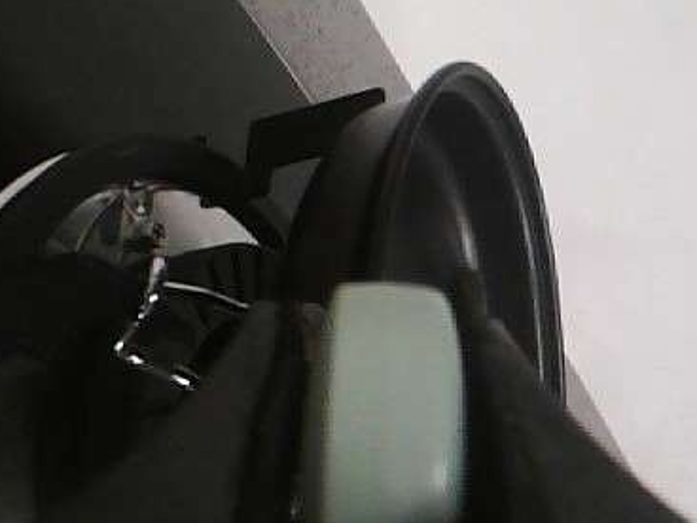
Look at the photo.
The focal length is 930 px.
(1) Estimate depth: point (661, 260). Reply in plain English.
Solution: 57.9 centimeters from the camera.
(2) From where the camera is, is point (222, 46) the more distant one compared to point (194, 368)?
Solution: Yes
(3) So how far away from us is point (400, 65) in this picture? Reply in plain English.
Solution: The depth is 48.5 centimeters.
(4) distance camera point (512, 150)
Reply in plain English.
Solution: The camera is 28.5 centimeters from point (512, 150).
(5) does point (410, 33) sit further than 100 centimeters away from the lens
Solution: No
